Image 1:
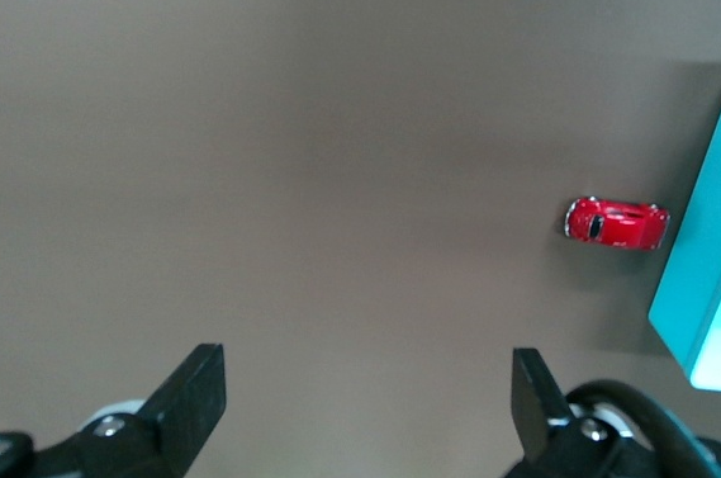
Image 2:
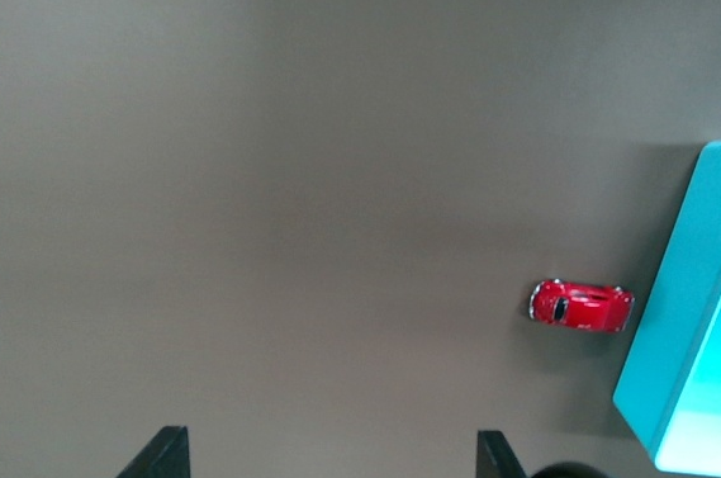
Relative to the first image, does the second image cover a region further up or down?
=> up
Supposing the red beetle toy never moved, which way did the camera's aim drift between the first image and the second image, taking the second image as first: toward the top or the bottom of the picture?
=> the bottom
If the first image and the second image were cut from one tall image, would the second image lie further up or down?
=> up
